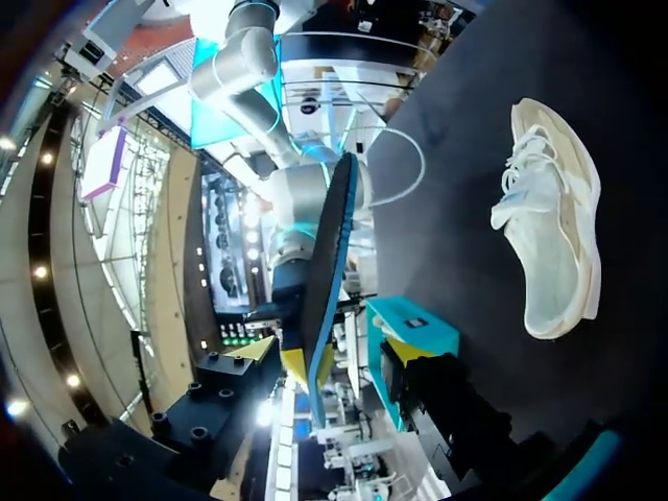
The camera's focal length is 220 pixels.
closest to cam between the surface at (399, 241) and the surface at (445, 240)?
A. the surface at (399, 241) B. the surface at (445, 240)

B.

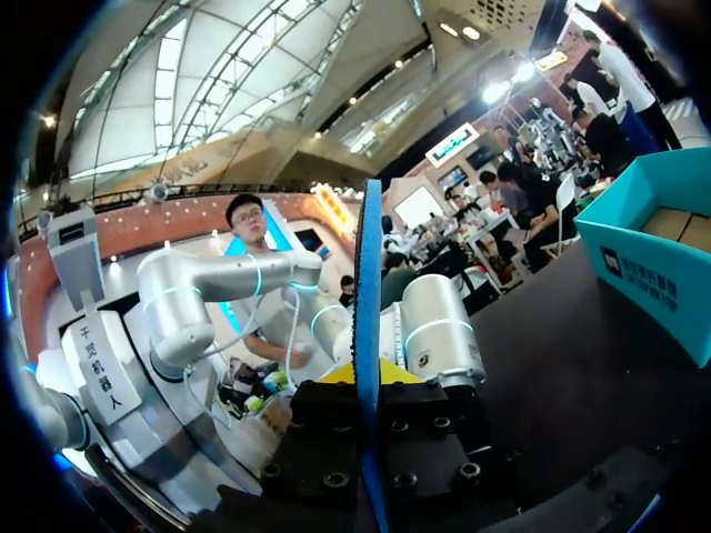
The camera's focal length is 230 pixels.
closest to cam between the surface at (238, 151) and the surface at (542, 431)?
A. the surface at (542, 431) B. the surface at (238, 151)

A.

